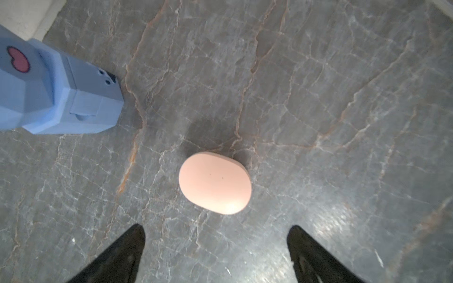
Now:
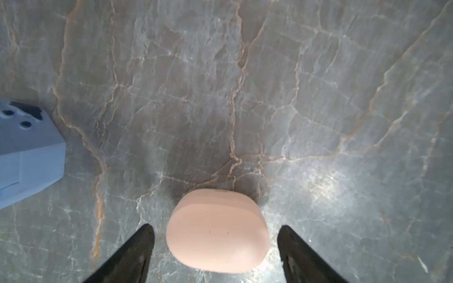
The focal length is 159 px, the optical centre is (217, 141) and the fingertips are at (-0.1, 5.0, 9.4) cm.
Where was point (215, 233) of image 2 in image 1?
[214, 178]
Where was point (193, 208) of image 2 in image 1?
[202, 156]
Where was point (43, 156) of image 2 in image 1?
[111, 105]
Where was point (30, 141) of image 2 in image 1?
[107, 93]
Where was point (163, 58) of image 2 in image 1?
[202, 58]
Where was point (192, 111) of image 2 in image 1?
[213, 96]
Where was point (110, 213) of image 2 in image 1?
[139, 159]
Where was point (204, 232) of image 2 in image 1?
[206, 175]
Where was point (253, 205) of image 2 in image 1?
[246, 171]
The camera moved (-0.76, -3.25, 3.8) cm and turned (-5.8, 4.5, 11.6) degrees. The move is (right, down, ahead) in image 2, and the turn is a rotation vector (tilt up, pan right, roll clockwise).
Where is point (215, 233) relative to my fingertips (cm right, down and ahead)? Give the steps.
Match in image 1: (214, 178)
Lens distortion: small
Corrected for the turn = (214, 178) rotated by (5.8, -4.5, -11.6) degrees = (208, 163)
Disparity in y = 163 − 233 = -70 px
Pixels from centre = 163 − 141 = 22 px
Depth = (focal length × move down − pixels from centre × move ahead) / disparity = (159 × (-3.25) − 22 × 3.8) / (-70) = (-516.75 − 83.6) / (-70) = -600.35 / (-70) = 8.6 cm
Right of the camera ≈ -0.1 cm
Down from the camera ≈ 4.7 cm
From the fingertips = (right, down, depth) − fingertips = (-0.1, 4.7, 8.6) − (-0.1, 5.0, 9.4) = (0.0, -0.3, -0.8) cm
Would the fingertips close on that exact spot? yes
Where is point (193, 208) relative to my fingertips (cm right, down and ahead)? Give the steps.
Match in image 1: (202, 156)
Lens distortion: small
Corrected for the turn = (202, 156) rotated by (5.8, -4.5, -11.6) degrees = (191, 144)
Disparity in y = 144 − 208 = -64 px
Pixels from centre = 144 − 141 = 3 px
Depth = (focal length × move down − pixels from centre × move ahead) / disparity = (159 × (-3.25) − 3 × 3.8) / (-64) = (-516.75 − 11.4) / (-64) = -528.15 / (-64) = 8.3 cm
Right of the camera ≈ -1.2 cm
Down from the camera ≈ 3.2 cm
From the fingertips = (right, down, depth) − fingertips = (-1.2, 3.2, 8.3) − (-0.1, 5.0, 9.4) = (-1.1, -1.8, -1.1) cm
Would the fingertips close on that exact spot? no
